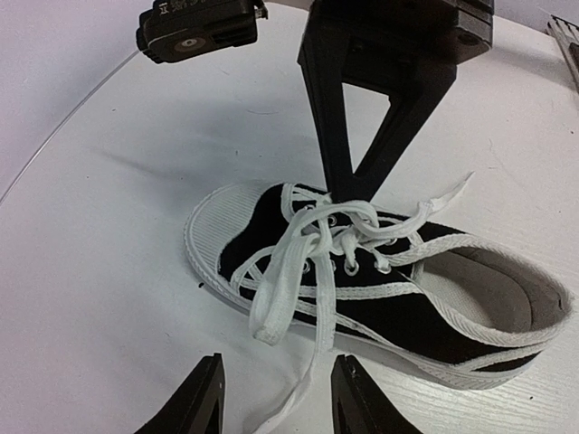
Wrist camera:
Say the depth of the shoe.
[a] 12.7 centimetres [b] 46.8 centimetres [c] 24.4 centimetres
a
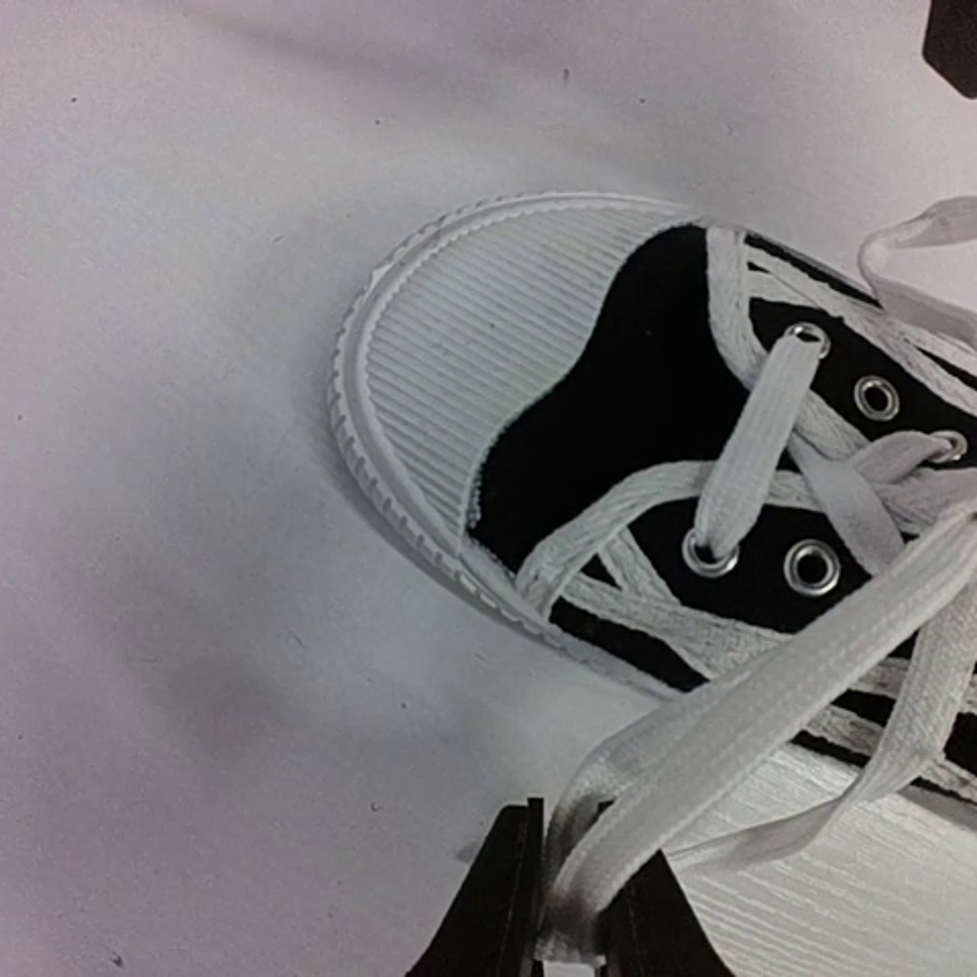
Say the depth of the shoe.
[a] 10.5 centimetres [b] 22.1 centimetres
a
